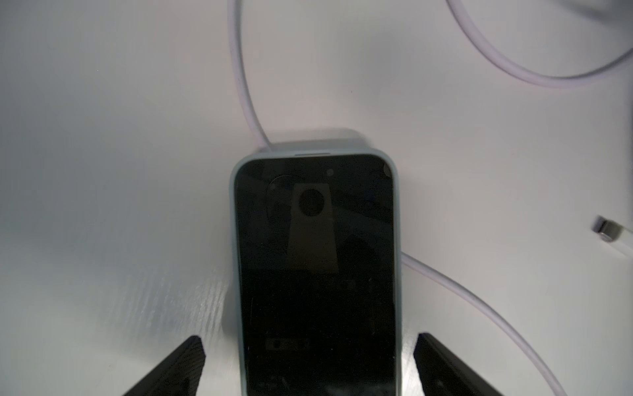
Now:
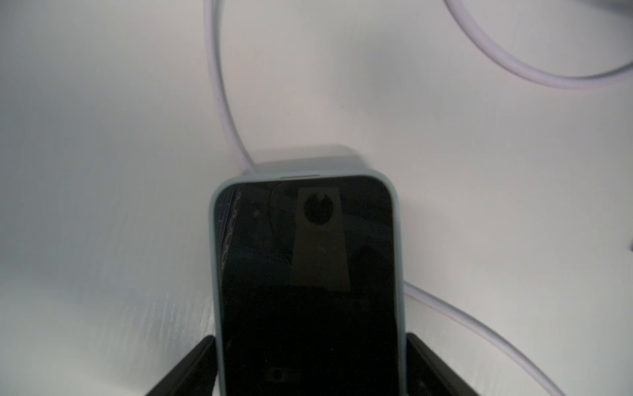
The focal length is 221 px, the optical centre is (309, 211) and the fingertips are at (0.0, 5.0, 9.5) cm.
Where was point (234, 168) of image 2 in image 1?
[250, 146]
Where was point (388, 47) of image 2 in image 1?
[392, 43]
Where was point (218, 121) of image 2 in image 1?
[237, 100]
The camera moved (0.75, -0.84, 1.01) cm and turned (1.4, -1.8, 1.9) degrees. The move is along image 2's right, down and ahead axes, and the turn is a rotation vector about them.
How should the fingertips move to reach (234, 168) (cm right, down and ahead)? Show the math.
Same point in image 1: (250, 146)
Lens distortion: small
Corrected for the turn = (250, 146) rotated by (-1.4, 1.8, -1.9) degrees = (256, 154)
Disparity in x = 256 − 234 = 22 px
Pixels from centre = 256 − 309 = -53 px
Depth = (focal length × move right − pixels from centre × move ahead) ÷ disparity = (221 × 0.75 − (-53) × 1.01) ÷ 22 = (165.75 − (-53.53)) ÷ 22 = 219.28 ÷ 22 = 10.0 cm
Right of the camera = (x − centre x) × depth ÷ focal length = (234 − 309) × 10.0 ÷ 221 = -3.4 cm
Down from the camera = (y − centre y) × depth ÷ focal length = (168 − 211) × 10.0 ÷ 221 = -1.9 cm
Offset = (right, down, depth) − fingertips = (-3.4, -1.9, 10.0) − (0.0, 5.0, 9.5) = (-3.4, -6.9, 0.5) cm
Between the fingers? no
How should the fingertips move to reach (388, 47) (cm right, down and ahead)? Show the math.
Same point in image 1: (392, 43)
Lens distortion: small
Corrected for the turn = (392, 43) rotated by (-1.4, 1.8, -1.9) degrees = (393, 47)
Disparity in x = 393 − 388 = 5 px, too small to triangulate
Estimated depth ≈ 9.7 cm
Right of the camera ≈ 3.5 cm
Down from the camera ≈ -6.7 cm
Offset = (right, down, depth) − fingertips = (3.5, -6.7, 9.7) − (0.0, 5.0, 9.5) = (3.5, -11.7, 0.2) cm
Between the fingers? no
